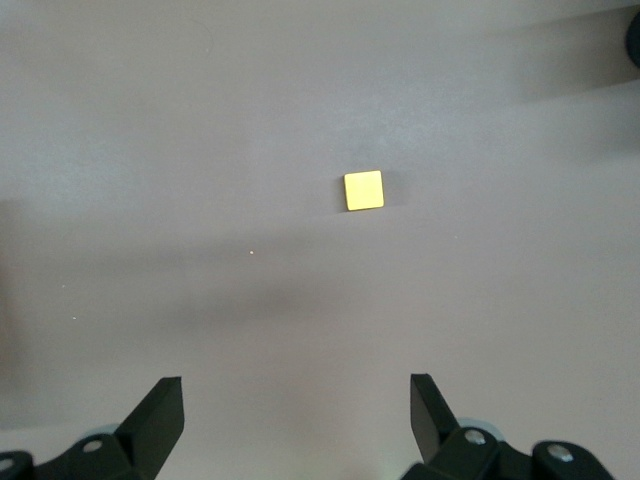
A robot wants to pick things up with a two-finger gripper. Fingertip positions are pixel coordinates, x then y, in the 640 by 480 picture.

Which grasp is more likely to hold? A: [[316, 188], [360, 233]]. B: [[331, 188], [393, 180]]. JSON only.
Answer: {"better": "B", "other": "slips"}

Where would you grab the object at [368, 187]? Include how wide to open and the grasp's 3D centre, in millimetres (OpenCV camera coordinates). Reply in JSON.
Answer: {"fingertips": [[338, 193], [386, 187]], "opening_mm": 70, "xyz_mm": [57, -74, 556]}

